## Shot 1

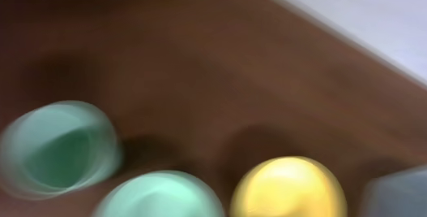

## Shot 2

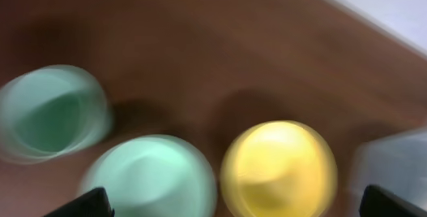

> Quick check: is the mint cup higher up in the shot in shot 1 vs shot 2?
No.
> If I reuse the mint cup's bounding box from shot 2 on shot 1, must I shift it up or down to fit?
Down.
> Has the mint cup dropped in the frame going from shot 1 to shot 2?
No.
